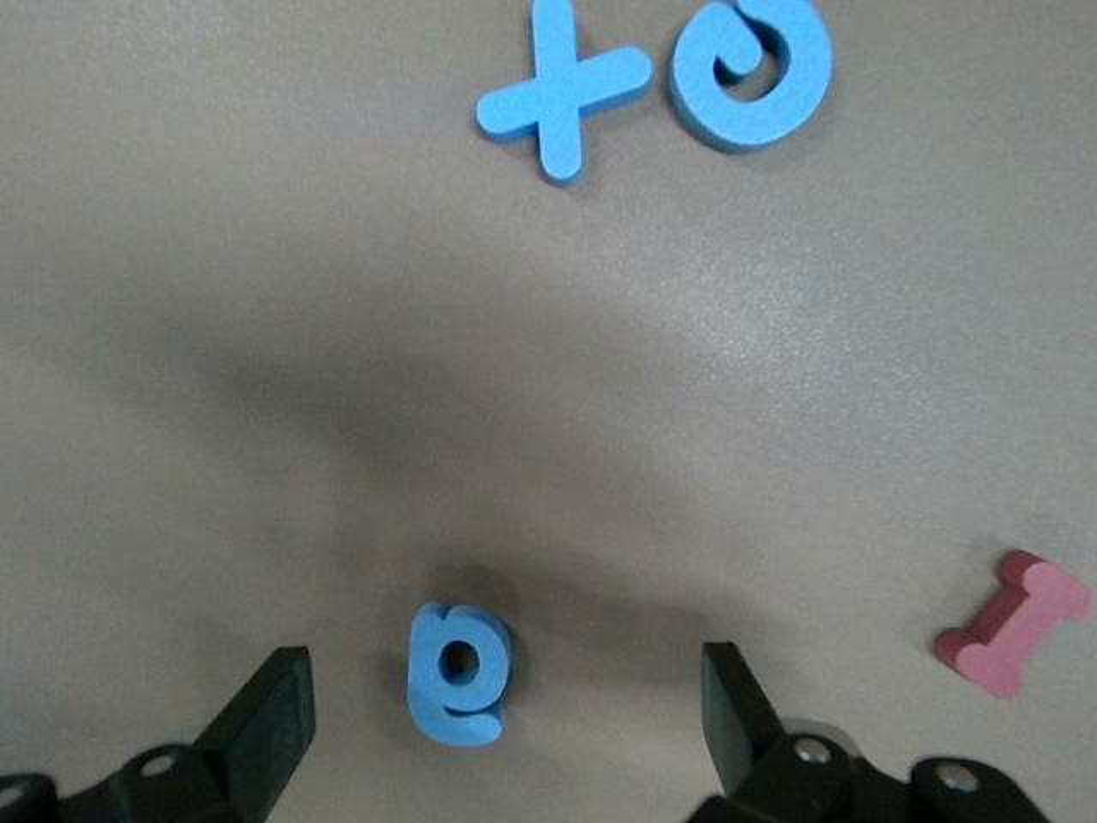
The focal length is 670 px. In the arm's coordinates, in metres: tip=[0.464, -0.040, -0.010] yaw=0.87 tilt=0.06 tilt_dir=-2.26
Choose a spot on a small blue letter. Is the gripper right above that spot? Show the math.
Small blue letter: at (456, 674)
Where the gripper would land: (508, 655)
Error right in the image ≈ -0.012 m
Error up in the image ≈ -0.003 m
Image right, in the arm's axes = (cos(yaw), sin(yaw)) = (cos(0.87), sin(0.87)) = (0.645, 0.764)
Image up, in the arm's axes = (-sin(yaw), cos(yaw)) = (-0.764, 0.645)
Move = error right × image right + error up × image up = -0.012 × (0.645, 0.764) + (-0.003) × (-0.764, 0.645) = (-0.005, -0.011) m
Goal = tip + move = (0.464, -0.040) + (-0.005, -0.011) = (0.459, -0.051) m
Distance to move = √((-0.005)² + (-0.011)²) = 0.012 m
Lined up (within 0.02 m)? 0.012 < 0.02, so yes
